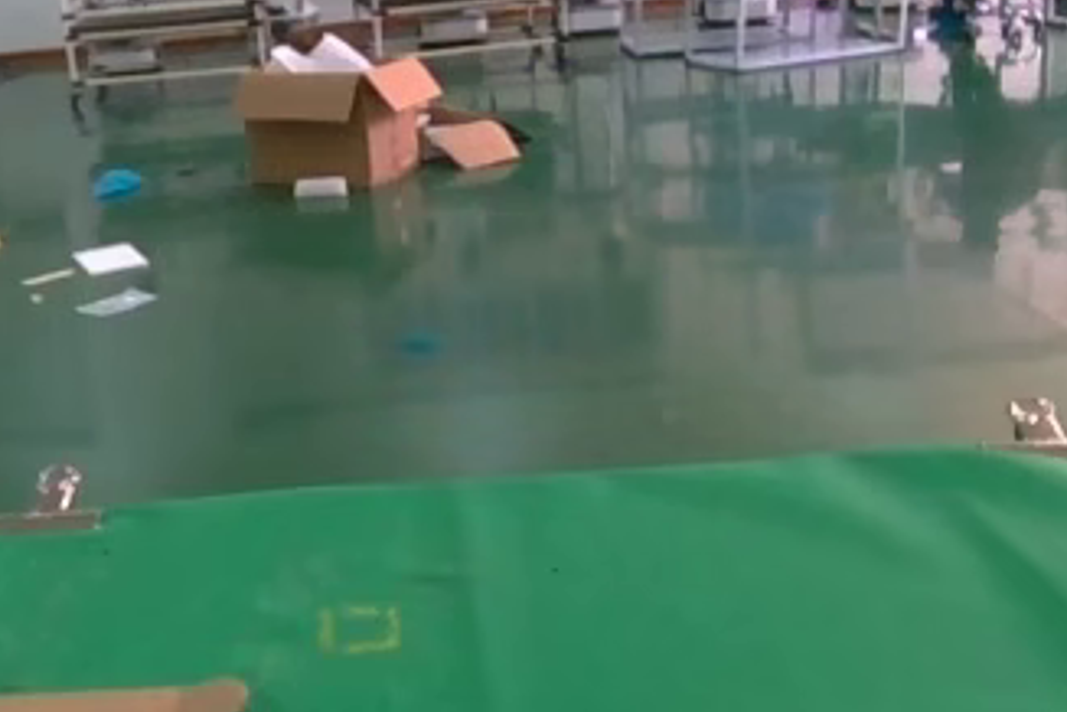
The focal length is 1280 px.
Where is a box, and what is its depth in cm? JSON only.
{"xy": [318, 122], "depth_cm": 453.2}
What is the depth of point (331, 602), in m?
0.652
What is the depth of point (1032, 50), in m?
6.160
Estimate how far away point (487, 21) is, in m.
7.019
